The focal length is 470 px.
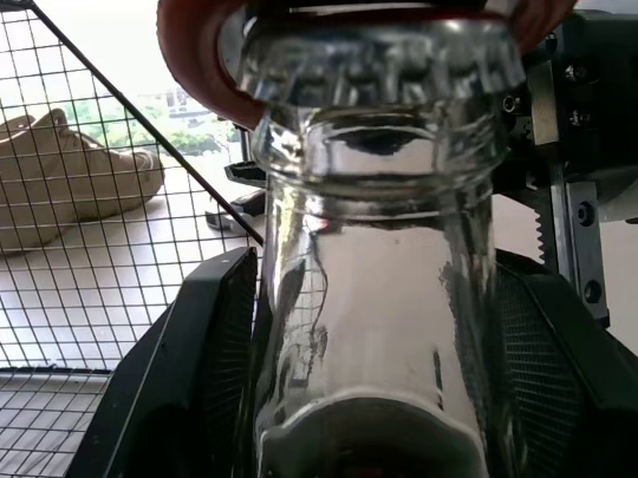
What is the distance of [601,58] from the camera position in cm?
11.2

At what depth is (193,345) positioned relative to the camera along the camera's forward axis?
0.215 ft

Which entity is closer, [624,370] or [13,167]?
[624,370]

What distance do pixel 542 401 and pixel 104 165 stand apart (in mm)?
549

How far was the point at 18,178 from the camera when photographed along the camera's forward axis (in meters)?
0.445

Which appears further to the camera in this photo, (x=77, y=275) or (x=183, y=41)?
(x=77, y=275)

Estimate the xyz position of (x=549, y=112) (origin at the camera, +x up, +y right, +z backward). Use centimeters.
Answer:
(3.2, 5.8, -11.6)

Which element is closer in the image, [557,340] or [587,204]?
[557,340]

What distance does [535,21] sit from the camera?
65 mm

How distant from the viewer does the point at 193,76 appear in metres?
0.064

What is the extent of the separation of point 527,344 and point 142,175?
575 mm

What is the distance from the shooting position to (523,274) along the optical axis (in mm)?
77

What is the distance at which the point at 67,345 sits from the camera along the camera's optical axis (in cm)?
30.8

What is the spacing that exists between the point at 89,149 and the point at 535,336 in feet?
1.762

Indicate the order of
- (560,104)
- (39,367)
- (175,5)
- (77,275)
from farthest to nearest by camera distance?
1. (77,275)
2. (39,367)
3. (560,104)
4. (175,5)

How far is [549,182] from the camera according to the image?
0.124 m

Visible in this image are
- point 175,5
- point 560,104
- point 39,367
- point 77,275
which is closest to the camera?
point 175,5

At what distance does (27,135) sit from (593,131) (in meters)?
0.487

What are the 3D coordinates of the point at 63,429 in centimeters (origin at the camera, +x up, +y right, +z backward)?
(-9.9, -13.2, -24.0)

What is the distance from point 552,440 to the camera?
0.065 m

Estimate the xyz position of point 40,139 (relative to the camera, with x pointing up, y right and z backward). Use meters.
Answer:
(0.099, -0.276, -0.457)
